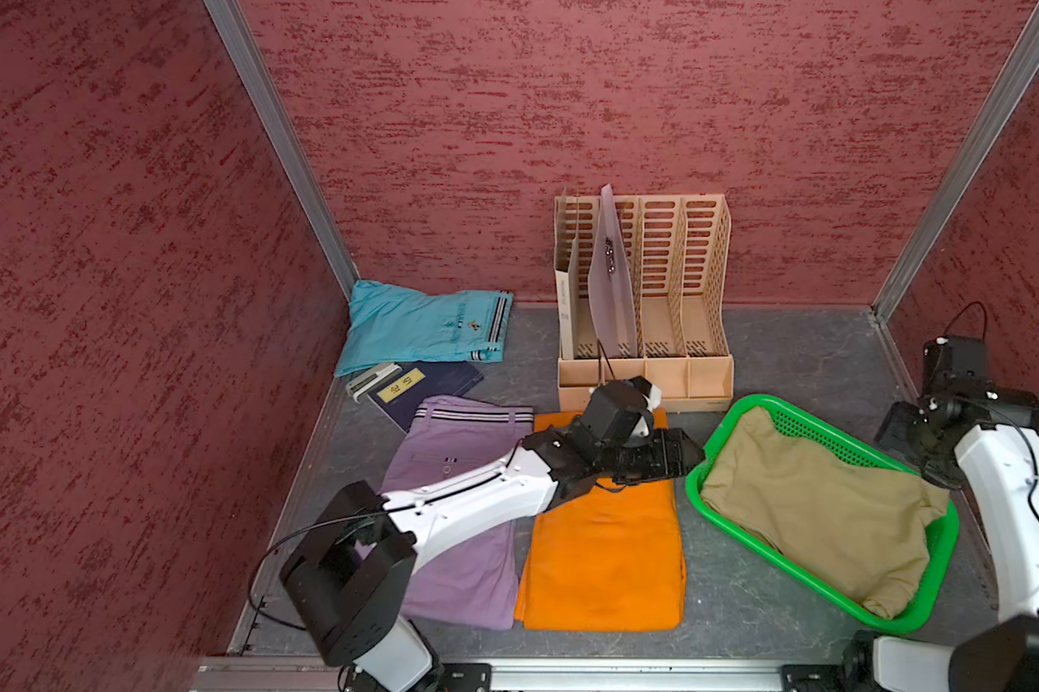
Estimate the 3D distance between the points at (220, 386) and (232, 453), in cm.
11.0
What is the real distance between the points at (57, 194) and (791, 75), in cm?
96.2
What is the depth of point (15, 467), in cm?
52.5
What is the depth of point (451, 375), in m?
1.096
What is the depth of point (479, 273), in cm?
120.3
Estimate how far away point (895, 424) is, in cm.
71.8
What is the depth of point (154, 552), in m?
0.689
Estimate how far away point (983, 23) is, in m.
0.820
